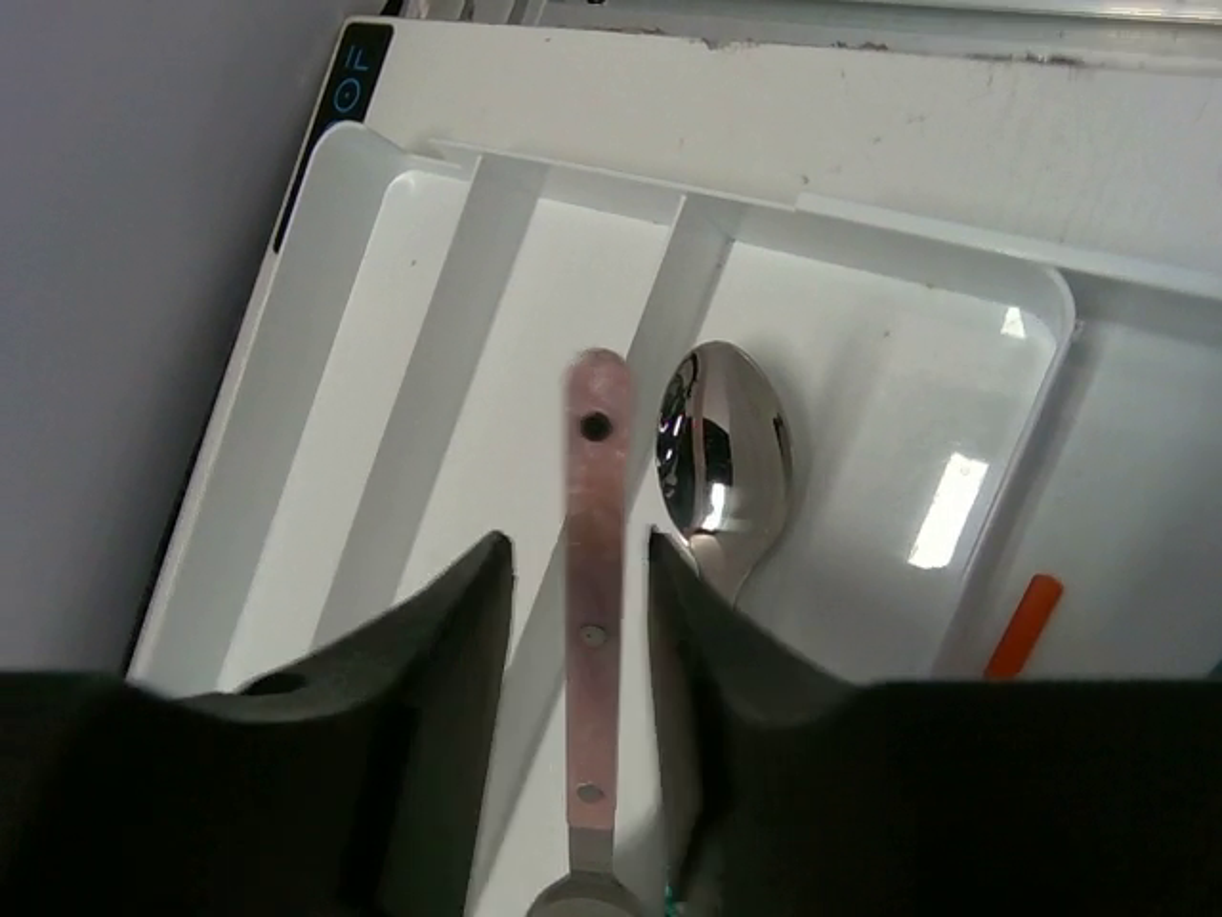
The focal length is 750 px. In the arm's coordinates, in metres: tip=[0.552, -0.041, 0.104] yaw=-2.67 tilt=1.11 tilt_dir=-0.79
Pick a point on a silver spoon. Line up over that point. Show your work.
Silver spoon: pixel (722, 449)
Spot straight below the gripper: (737, 559)
Offset right in the image ≈ 0.006 m
Offset up in the image ≈ 0.028 m
Image right, in the arm's axes = (cos(yaw), sin(yaw)) = (cos(-2.67), sin(-2.67)) = (-0.891, -0.454)
Image up, in the arm's axes = (-sin(yaw), cos(yaw)) = (0.454, -0.891)
Move = offset right × image right + offset up × image up = 0.006 × (-0.891, -0.454) + 0.028 × (0.454, -0.891) = (0.007, -0.028) m
New position = tip + move = (0.552, -0.041) + (0.007, -0.028) = (0.559, -0.069) m
Length of the move = √(0.007² + (-0.028)²) = 0.029 m
Lined up already (within 0.02 m)? 0.029 ≥ 0.02, so no
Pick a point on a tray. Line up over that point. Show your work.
Tray: pixel (879, 383)
Spot straight below the gripper: (737, 559)
Offset right in the image ≈ 0.041 m
Offset up in the image ≈ 0.048 m
Image right, in the arm's axes = (cos(yaw), sin(yaw)) = (cos(-2.67), sin(-2.67)) = (-0.891, -0.454)
Image up, in the arm's axes = (-sin(yaw), cos(yaw)) = (0.454, -0.891)
Move = offset right × image right + offset up × image up = 0.041 × (-0.891, -0.454) + 0.048 × (0.454, -0.891) = (-0.015, -0.061) m
New position = tip + move = (0.552, -0.041) + (-0.015, -0.061) = (0.537, -0.102) m
Length of the move = √((-0.015)² + (-0.061)²) = 0.063 m
Lined up already (within 0.02 m)? 0.063 ≥ 0.02, so no
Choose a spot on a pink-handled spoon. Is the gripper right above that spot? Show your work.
Pink-handled spoon: pixel (596, 476)
Spot straight below the gripper: (737, 559)
Offset right in the image ≈ 0.019 m, ignoring height (the point only appears left of the landing spot because of the viewpoint)
Offset up in the image ≈ 0.011 m
Image right, in the arm's axes = (cos(yaw), sin(yaw)) = (cos(-2.67), sin(-2.67)) = (-0.891, -0.454)
Image up, in the arm's axes = (-sin(yaw), cos(yaw)) = (0.454, -0.891)
Move = offset right × image right + offset up × image up = 0.019 × (-0.891, -0.454) + 0.011 × (0.454, -0.891) = (-0.012, -0.018) m
New position = tip + move = (0.552, -0.041) + (-0.012, -0.018) = (0.540, -0.059) m
Length of the move = √((-0.012)² + (-0.018)²) = 0.022 m
Lined up (within 0.02 m)? 0.022 ≥ 0.02, so no
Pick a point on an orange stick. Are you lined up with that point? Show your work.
Orange stick: pixel (1026, 625)
Spot straight below the gripper: (737, 559)
Offset right in the image ≈ 0.074 m
Offset up in the image ≈ -0.016 m
Image right, in the arm's axes = (cos(yaw), sin(yaw)) = (cos(-2.67), sin(-2.67)) = (-0.891, -0.454)
Image up, in the arm's axes = (-sin(yaw), cos(yaw)) = (0.454, -0.891)
Move = offset right × image right + offset up × image up = 0.074 × (-0.891, -0.454) + (-0.016) × (0.454, -0.891) = (-0.073, -0.019) m
New position = tip + move = (0.552, -0.041) + (-0.073, -0.019) = (0.479, -0.060) m
Length of the move = √((-0.073)² + (-0.019)²) = 0.075 m
Lined up (within 0.02 m)? 0.075 ≥ 0.02, so no
